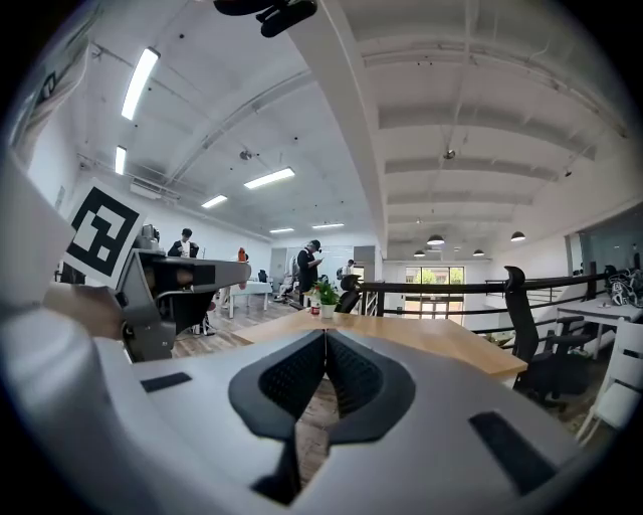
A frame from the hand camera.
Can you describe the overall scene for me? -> This is a wide, fisheye view of a bright, open workspace with a white ceiling, hanging lights and several desks. A few people are in the background, and a wooden table with a potted plant stands beyond the gripper in front. Chairs and a dark railing are on the right.
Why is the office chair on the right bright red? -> The office chair on the right is actually black, not red.
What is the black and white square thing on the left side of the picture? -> A printed fiducial marker
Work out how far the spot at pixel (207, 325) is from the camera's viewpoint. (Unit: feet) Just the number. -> 6.6
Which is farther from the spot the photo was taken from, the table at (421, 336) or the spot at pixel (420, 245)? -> spot at pixel (420, 245)
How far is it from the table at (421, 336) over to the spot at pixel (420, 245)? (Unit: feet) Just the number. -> 22.8
